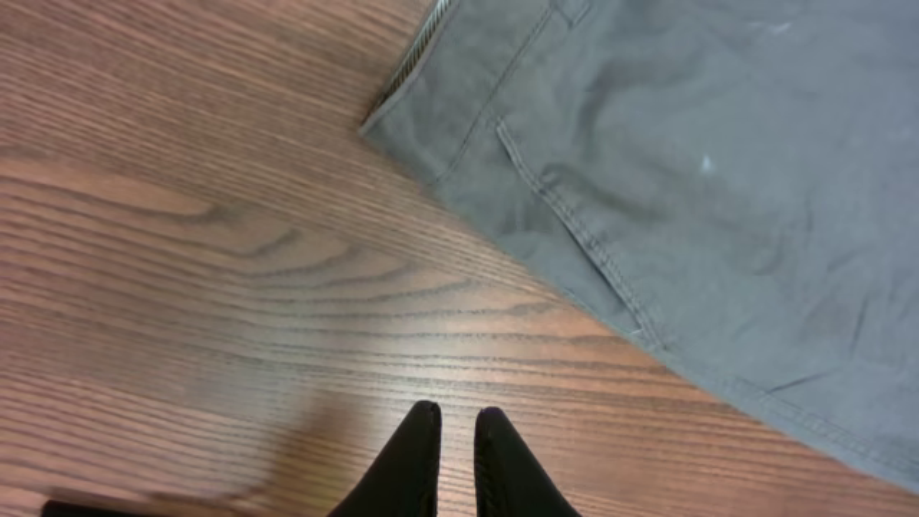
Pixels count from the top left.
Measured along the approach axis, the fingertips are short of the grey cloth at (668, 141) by 7 inches.
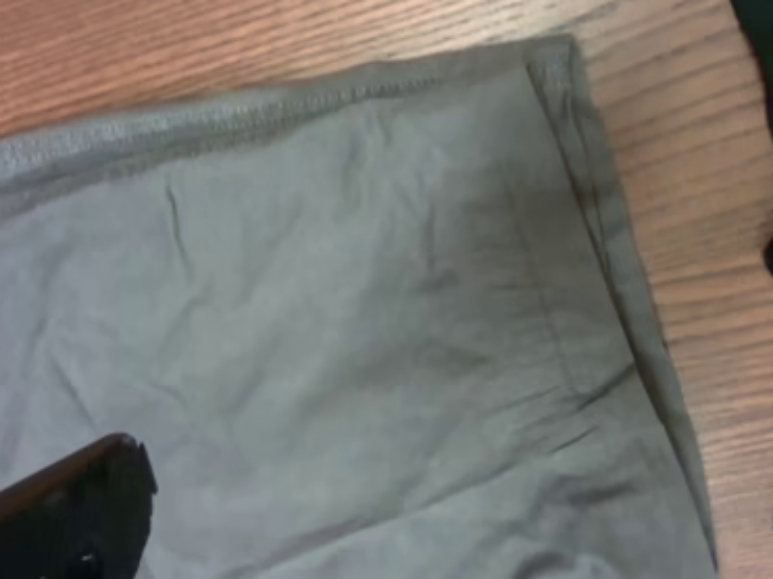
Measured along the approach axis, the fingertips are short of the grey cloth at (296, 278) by 8 inches.
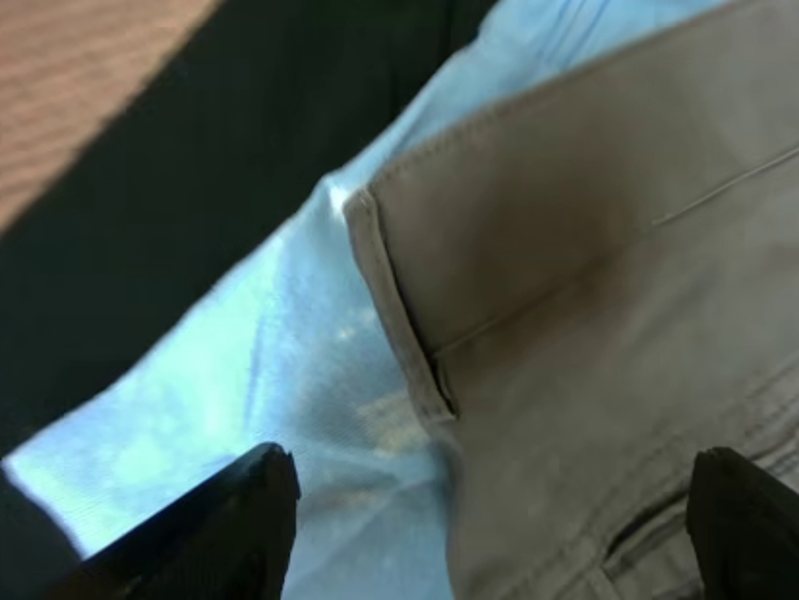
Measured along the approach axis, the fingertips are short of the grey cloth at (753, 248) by 2 inches.
